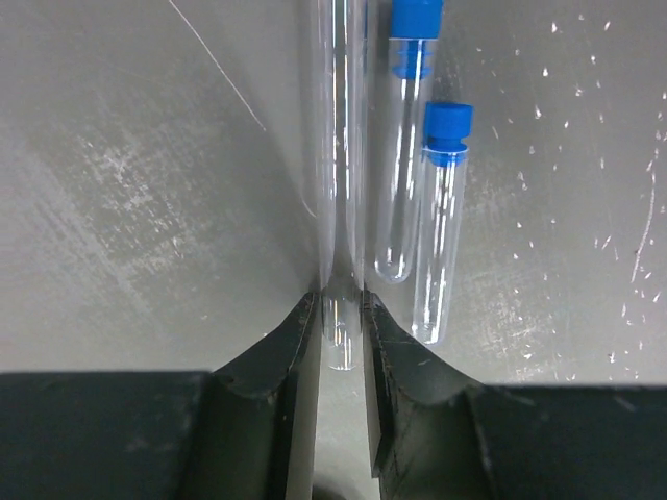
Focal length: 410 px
Estimate the extra distance from the camera to the surface at (624, 236) compared with the surface at (437, 22). I need it in mm. Tell me briefly.
45 millimetres, approximately.
I'd like the distance from the camera to the surface at (344, 154). I need it in mm. Tell me briefly.
Roughly 126 millimetres.
Can you tell how far the surface at (301, 53) is from the camera in mm? Answer in a sentence.
It's roughly 113 millimetres from the lens.
Please compute the straight-line distance between the surface at (479, 47) and the surface at (437, 22). I need it in mm. Tell me briefly.
roughly 18 millimetres
Is the camera more than 40 millimetres away from the surface at (406, 54)? True or false?
true
Measure how far the surface at (344, 154) and the surface at (406, 54) are from each other. I need it in mm. Answer in a sentence.
I get 33 millimetres.
For this image, determine the depth of the surface at (479, 47). I need it in mm. Tell me briefly.
116 millimetres.
How far is the surface at (124, 161) from me, looking through this camera in mm? Answer in a sentence.
The camera is 121 millimetres from the surface at (124, 161).
